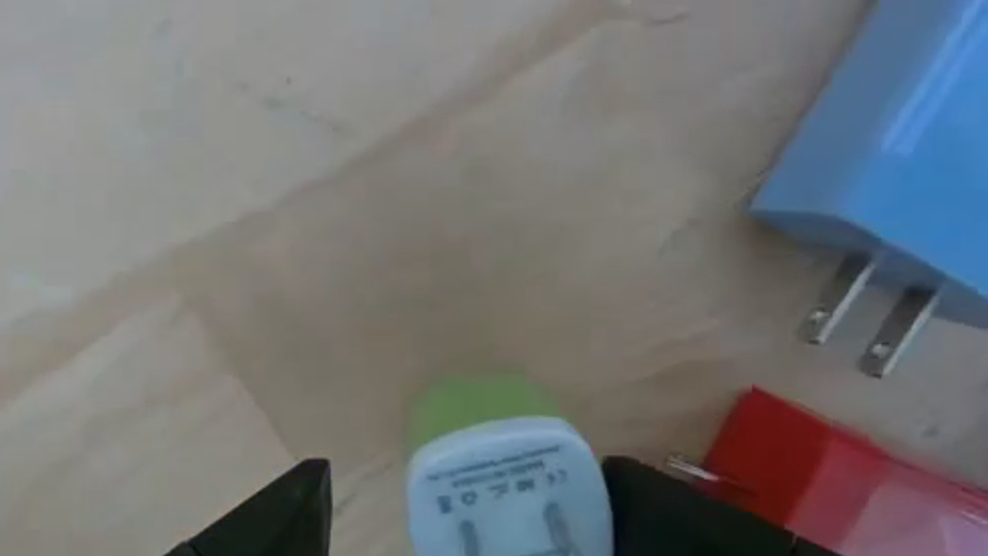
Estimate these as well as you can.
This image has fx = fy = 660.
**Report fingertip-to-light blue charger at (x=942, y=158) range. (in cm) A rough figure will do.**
9

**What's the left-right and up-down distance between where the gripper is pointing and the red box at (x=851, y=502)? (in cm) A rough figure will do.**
right 7, then down 0

